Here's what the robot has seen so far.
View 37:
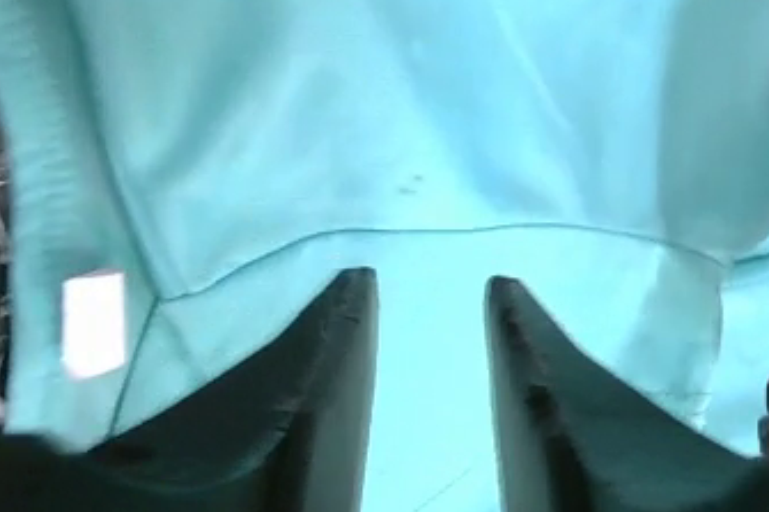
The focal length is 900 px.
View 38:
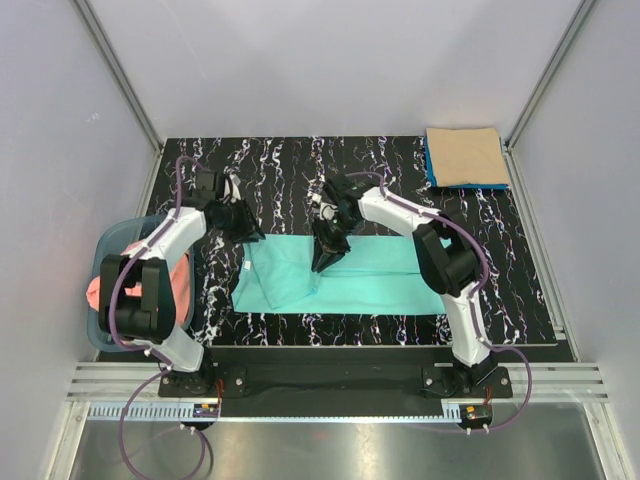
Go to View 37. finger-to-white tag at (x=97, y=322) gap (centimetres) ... 10.0
